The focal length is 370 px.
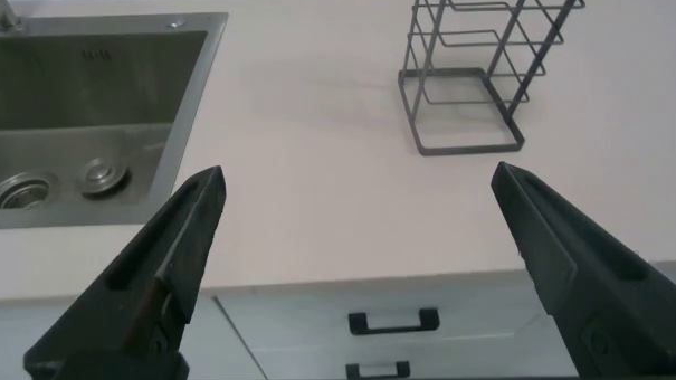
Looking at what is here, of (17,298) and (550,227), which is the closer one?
(550,227)

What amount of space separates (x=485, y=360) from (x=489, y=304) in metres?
0.308

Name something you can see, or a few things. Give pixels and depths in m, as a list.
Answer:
- rack [476,70]: 0.504 m
- drawer fronts [393,321]: 0.421 m
- sink [89,100]: 0.659 m

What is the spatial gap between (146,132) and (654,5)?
992 mm

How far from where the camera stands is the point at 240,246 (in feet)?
1.062

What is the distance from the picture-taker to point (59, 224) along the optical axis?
338 mm

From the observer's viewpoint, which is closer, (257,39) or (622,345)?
(622,345)

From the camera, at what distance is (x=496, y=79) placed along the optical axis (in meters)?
0.503

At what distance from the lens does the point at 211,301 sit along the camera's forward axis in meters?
0.333

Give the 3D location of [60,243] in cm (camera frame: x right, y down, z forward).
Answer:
(-25.4, 4.9, 32.6)

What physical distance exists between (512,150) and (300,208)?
9.64 inches

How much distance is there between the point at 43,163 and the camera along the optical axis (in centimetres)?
65.1

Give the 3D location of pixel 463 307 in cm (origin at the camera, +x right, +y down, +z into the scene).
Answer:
(14.2, 13.4, 41.0)

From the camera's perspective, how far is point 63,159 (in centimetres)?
65.7

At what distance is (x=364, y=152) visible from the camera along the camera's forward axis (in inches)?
15.83

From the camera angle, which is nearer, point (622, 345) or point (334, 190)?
point (622, 345)

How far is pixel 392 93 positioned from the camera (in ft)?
1.565

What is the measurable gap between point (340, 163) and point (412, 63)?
22.8 cm
